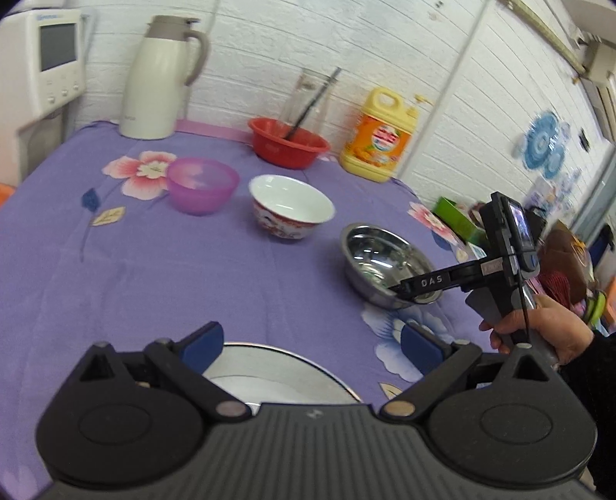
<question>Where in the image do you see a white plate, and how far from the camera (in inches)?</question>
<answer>x=277, y=378, 7.5 in</answer>
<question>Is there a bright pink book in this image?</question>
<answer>No</answer>
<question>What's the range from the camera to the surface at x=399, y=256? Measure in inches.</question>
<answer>15.3 in</answer>
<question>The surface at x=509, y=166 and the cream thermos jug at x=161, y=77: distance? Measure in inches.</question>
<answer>49.8 in</answer>
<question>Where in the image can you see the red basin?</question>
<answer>x=286, y=145</answer>
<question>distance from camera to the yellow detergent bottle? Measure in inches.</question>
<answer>25.5 in</answer>
